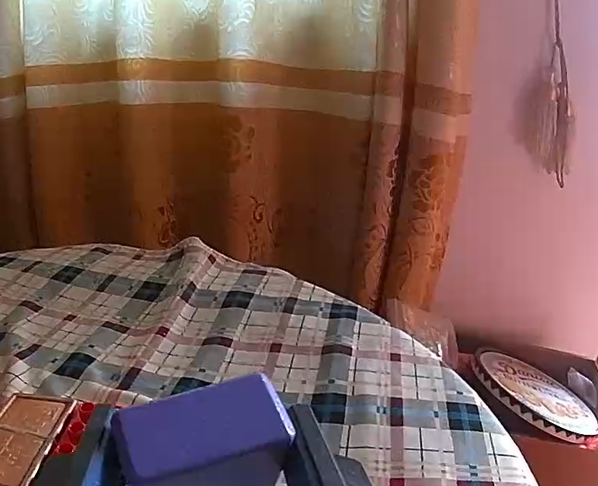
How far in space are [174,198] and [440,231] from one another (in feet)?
1.27

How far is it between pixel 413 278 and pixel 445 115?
0.724 ft

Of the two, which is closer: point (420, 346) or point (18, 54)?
point (420, 346)

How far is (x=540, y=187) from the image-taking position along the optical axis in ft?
2.48

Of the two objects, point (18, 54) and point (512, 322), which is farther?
point (512, 322)

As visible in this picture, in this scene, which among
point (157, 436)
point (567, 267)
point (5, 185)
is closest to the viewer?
point (157, 436)

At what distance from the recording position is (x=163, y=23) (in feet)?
1.97

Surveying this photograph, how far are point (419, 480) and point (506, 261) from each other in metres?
0.68

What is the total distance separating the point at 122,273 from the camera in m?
0.39

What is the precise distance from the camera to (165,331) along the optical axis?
319 mm

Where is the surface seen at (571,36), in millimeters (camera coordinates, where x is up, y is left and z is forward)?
(357, -482, 666)

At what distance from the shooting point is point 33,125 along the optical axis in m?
0.61

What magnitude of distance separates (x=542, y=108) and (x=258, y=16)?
1.556 feet

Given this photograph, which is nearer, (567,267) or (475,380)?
(475,380)

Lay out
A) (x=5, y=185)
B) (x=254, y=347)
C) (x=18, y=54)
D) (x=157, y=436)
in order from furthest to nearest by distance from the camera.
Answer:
(x=5, y=185), (x=18, y=54), (x=254, y=347), (x=157, y=436)

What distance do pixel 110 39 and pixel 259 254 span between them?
390mm

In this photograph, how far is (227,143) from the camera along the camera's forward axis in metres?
0.62

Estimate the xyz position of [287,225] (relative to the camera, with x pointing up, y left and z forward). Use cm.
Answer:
(2.5, 1.7, 71.3)

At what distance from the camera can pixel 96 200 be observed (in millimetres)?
689

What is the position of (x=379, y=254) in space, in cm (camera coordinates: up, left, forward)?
(-1.4, -11.0, 64.1)

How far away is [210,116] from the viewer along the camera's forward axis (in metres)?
0.63

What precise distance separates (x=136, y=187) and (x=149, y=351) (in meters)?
0.41

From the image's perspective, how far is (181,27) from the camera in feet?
2.05
